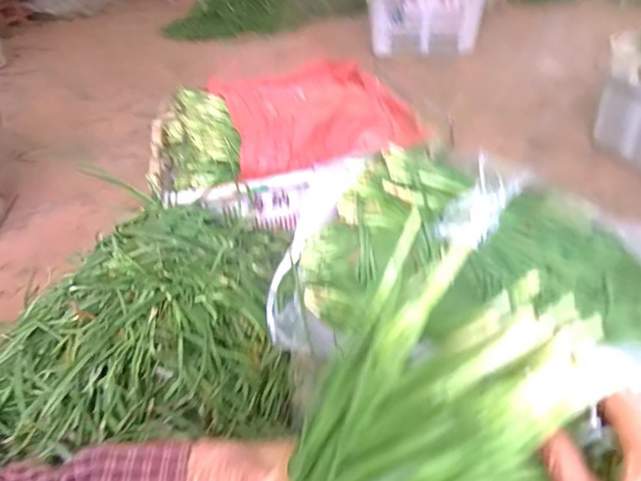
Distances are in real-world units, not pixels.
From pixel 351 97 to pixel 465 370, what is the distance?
1003 mm

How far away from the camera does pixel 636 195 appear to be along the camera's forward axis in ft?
5.198

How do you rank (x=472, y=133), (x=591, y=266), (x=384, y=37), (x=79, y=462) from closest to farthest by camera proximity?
(x=79, y=462) → (x=591, y=266) → (x=472, y=133) → (x=384, y=37)

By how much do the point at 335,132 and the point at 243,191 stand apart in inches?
9.98

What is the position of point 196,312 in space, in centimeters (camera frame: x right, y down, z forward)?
(-23.7, 13.7, 85.6)

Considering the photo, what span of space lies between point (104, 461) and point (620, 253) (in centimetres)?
64.3

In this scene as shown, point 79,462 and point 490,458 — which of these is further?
point 79,462

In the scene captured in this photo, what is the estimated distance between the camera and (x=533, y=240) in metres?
0.619

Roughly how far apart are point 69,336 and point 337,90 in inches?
33.33

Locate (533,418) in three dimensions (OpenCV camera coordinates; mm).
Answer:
(113, 94, 237)

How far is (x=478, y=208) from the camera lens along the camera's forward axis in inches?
24.21

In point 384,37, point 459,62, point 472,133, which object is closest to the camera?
point 472,133

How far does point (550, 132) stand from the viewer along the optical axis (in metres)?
2.122

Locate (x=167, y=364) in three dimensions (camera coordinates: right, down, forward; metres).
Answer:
(-0.278, 0.226, 0.813)

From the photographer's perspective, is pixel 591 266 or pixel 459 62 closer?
pixel 591 266

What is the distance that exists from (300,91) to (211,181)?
398 millimetres

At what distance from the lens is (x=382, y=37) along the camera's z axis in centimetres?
265.0

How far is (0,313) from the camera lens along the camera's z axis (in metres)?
1.255

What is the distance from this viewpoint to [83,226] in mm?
1570

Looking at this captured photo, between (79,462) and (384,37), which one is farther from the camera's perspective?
(384,37)

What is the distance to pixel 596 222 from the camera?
2.089 feet

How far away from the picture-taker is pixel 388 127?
111.5cm

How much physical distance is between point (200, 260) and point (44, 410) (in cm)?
35.5
